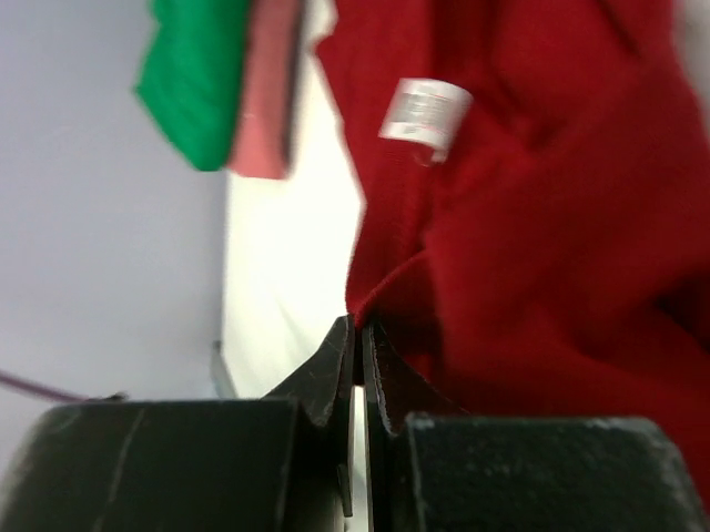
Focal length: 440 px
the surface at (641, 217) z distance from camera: 122 millimetres
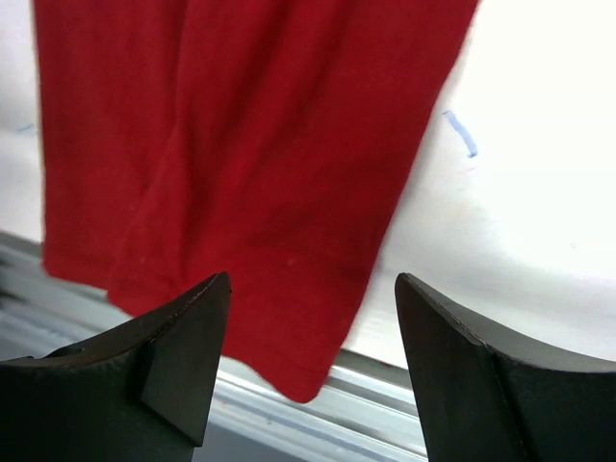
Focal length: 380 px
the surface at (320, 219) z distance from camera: 195 millimetres
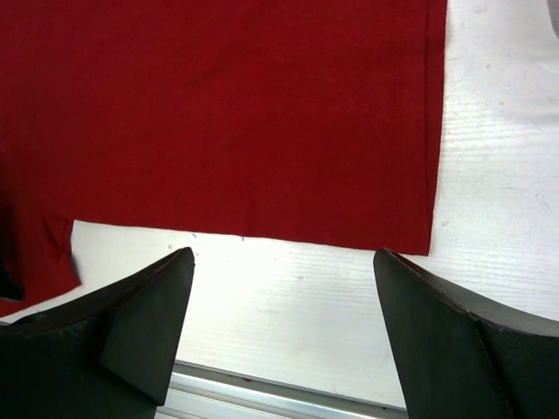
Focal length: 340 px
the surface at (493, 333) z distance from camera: 65 millimetres
